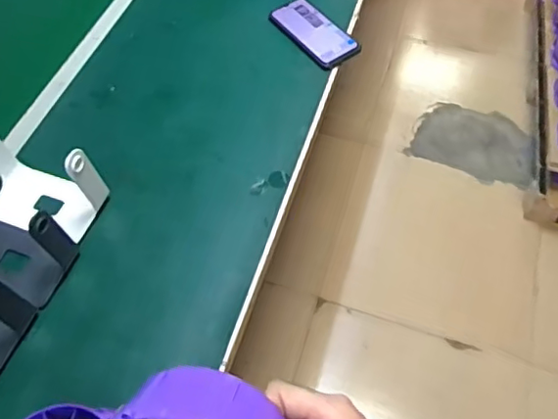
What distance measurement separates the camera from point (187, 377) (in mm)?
372

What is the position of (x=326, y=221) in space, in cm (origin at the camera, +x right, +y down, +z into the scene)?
(13.3, 2.6, 169.8)

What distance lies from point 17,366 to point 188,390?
1.359ft

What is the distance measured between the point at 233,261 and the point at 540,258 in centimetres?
112.2

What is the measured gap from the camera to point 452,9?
7.115 ft

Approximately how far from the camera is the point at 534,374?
145.6 cm

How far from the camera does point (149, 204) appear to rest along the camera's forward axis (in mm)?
797

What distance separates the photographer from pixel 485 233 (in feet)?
5.531

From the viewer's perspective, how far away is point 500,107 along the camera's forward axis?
1.945 m

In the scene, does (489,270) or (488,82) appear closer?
(489,270)

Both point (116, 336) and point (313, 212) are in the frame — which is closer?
point (116, 336)

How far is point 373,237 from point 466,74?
0.724 meters

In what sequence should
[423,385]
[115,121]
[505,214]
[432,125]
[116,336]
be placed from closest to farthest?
[116,336], [115,121], [423,385], [505,214], [432,125]

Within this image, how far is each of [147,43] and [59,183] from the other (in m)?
0.285

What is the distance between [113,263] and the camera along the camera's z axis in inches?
29.84

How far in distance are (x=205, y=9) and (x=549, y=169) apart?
101.4 centimetres

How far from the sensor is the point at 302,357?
1.532 meters

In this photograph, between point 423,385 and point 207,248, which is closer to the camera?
point 207,248

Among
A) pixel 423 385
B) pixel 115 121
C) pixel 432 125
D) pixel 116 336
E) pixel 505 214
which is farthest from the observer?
pixel 432 125

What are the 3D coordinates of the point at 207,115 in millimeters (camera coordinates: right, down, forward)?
(-110, -146, 877)

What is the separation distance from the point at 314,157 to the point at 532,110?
0.718 m

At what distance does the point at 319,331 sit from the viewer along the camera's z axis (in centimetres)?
154.1

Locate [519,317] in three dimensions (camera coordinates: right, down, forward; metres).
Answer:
(0.588, 0.254, 1.529)
